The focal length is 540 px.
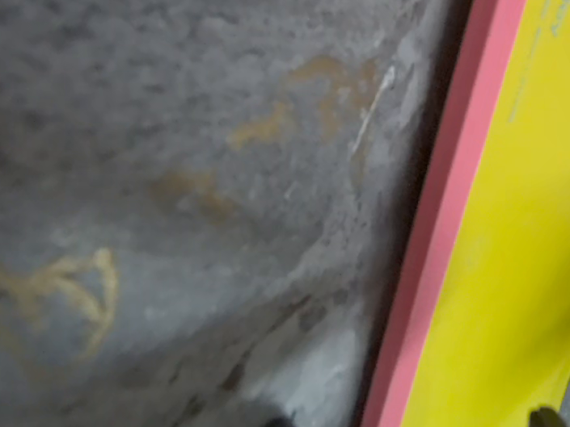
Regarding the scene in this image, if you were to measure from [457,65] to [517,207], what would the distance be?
44mm

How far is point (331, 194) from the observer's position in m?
0.09

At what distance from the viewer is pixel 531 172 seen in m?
0.12

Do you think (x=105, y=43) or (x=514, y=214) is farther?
(x=514, y=214)

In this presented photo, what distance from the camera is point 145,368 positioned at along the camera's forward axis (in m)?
0.08

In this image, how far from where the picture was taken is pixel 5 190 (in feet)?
0.19

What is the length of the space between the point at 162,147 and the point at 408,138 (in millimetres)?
46

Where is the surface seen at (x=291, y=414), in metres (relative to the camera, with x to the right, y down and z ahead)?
(0.002, 0.032, 0.103)

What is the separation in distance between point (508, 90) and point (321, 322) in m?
0.05

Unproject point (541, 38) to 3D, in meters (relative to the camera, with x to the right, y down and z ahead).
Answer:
(0.048, -0.030, 0.091)

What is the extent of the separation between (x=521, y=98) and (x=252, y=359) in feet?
0.21

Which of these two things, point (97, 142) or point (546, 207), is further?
point (546, 207)

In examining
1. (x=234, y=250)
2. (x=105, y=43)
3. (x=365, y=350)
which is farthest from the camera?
(x=365, y=350)

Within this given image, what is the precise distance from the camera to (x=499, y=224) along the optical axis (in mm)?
116

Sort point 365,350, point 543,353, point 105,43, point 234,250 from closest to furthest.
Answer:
point 105,43 → point 234,250 → point 365,350 → point 543,353

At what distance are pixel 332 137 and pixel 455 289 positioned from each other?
0.05m

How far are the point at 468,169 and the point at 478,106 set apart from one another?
12 millimetres

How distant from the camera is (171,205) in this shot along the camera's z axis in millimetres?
70

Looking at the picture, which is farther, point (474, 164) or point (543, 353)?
point (543, 353)

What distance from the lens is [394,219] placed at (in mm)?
101

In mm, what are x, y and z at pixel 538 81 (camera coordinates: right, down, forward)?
(50, -24, 98)

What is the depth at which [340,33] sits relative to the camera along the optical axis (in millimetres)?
76

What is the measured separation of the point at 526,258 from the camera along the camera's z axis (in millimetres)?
136
